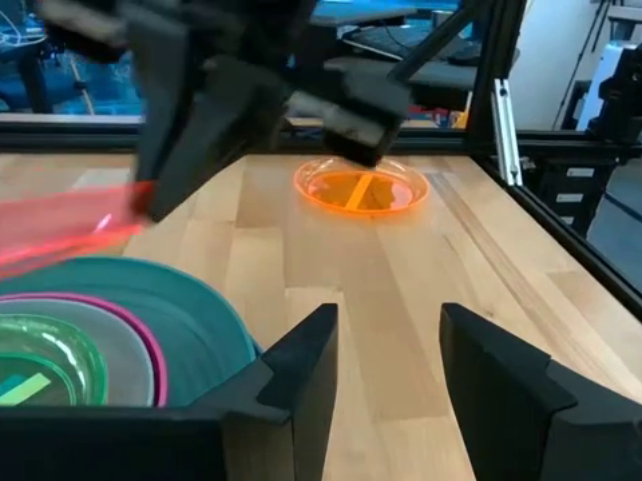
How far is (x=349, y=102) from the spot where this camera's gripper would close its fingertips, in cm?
14.0

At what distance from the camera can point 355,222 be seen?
1.503 ft

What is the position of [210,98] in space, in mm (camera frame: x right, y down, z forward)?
(-49, -63, 196)

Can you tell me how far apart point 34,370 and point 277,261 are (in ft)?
0.652

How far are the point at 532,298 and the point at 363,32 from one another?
0.830m

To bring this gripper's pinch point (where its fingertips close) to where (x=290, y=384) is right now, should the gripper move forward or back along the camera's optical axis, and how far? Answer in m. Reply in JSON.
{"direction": "back", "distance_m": 0.043}

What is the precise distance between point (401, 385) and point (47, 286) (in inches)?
9.51

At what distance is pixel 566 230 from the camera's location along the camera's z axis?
45.4cm

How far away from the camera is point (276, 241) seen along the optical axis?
1.382 feet

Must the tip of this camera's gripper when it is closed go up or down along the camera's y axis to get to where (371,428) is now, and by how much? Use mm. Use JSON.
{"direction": "down", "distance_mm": 89}

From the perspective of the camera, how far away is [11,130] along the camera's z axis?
61.1cm

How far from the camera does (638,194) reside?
255.9cm

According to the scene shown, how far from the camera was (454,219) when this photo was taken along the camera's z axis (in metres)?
0.474

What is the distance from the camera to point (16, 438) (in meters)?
0.037

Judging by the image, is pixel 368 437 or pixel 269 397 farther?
pixel 368 437

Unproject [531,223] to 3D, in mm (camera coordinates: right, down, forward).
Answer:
(237, -19, 471)

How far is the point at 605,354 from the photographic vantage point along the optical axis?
30.1 centimetres

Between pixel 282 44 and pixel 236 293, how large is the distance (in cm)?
20.3

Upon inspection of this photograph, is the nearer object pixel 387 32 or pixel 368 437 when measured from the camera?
pixel 368 437

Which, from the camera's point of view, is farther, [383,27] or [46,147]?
[383,27]

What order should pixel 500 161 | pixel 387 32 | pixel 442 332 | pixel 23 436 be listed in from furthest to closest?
pixel 387 32
pixel 500 161
pixel 442 332
pixel 23 436

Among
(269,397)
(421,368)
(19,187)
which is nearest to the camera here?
(269,397)

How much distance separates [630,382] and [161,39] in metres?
0.346

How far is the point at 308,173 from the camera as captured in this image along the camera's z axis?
555 millimetres

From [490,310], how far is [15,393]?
314mm

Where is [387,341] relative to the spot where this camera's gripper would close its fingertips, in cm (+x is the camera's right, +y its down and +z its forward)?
(3.1, 5.2, 20.0)

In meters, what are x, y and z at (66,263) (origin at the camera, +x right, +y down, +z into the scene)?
(-0.175, 0.016, 0.308)
